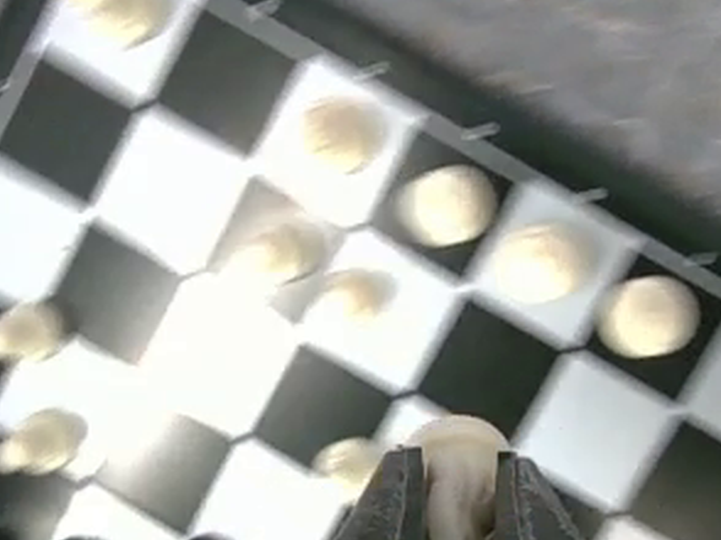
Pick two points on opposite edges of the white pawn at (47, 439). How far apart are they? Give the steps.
Actual size ≈ 2.1 cm
Edges: (14, 473), (73, 414)
Apparent size = √((73 − 14)² + (473 − 414)²) = 83 px
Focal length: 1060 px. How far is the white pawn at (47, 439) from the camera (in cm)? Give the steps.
Depth = focal length × actual size / apparent size = 1060 × 2.1 / 83 = 26.8 cm
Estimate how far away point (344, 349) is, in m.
0.274
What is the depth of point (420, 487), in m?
0.128
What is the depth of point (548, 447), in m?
0.274
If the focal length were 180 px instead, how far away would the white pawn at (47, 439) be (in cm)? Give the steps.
Depth = focal length × actual size / apparent size = 180 × 2.1 / 83 = 4.6 cm
